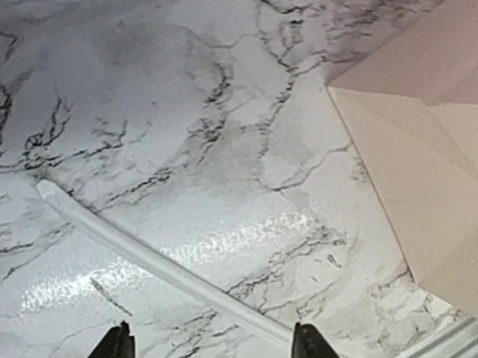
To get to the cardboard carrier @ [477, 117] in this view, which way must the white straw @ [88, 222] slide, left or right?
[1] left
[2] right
[2]
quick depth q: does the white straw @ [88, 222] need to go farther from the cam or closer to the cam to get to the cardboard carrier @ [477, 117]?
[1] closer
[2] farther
[1]
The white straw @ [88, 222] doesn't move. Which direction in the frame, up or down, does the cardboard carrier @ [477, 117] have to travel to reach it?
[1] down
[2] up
[1]
